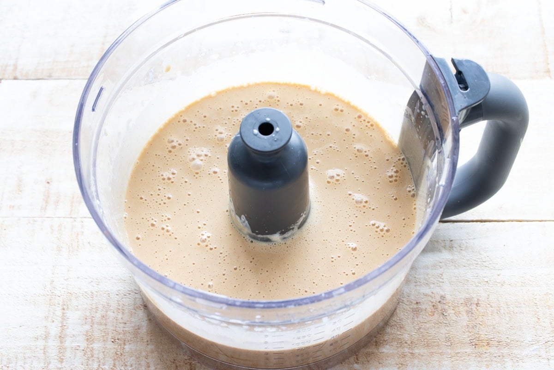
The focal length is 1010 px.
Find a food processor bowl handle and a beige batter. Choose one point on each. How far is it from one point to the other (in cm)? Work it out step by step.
Food processor bowl handle: at (495, 133), depth ≈ 56.7 cm
Beige batter: at (335, 185), depth ≈ 60.6 cm
Gap across the image ≈ 9.1 cm
Depth gap = 60.6 - 56.7 = 3.9 cm
Straight-line distance = sqrt(gap across the image^2 + depth gap^2) = sqrt(9.1^2 + 3.9^2) = 9.9 cm
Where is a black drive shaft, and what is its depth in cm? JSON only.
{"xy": [268, 176], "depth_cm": 54.0}
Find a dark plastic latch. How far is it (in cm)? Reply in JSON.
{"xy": [465, 83], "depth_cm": 53.1}
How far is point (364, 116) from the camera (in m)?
0.633
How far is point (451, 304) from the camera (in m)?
0.612
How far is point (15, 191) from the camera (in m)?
0.645
